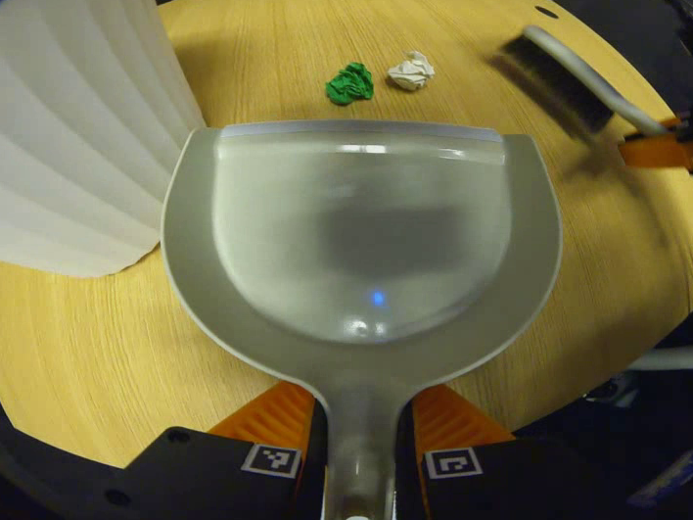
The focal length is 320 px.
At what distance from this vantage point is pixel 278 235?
0.149 metres

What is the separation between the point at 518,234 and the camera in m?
0.138

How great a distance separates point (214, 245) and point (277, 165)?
0.055m

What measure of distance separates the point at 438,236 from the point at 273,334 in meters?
0.093

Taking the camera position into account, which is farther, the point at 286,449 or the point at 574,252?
the point at 574,252

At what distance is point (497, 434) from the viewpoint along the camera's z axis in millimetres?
74

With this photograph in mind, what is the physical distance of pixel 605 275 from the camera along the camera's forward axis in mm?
182

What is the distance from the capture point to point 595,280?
0.597 ft

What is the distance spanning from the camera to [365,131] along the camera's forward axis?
5.59 inches

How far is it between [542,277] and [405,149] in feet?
0.313

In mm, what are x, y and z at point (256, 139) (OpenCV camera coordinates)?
(-47, -70, 147)

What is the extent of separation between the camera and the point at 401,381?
0.106 metres

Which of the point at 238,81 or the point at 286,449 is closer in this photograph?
the point at 286,449

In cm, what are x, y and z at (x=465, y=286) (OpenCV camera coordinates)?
(5.7, 1.5, 14.2)

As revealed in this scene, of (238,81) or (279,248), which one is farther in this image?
(238,81)

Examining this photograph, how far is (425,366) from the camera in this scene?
4.46 inches

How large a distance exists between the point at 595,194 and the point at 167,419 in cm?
38.5

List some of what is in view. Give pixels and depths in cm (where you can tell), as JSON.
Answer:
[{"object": "white ribbed garbage bin", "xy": [46, 138]}, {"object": "light wooden desktop", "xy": [75, 354]}, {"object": "crumpled white paper ball", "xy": [411, 70]}, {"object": "crumpled green paper ball", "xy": [350, 82]}, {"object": "grey plastic dustpan", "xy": [359, 226], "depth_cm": 14.9}]
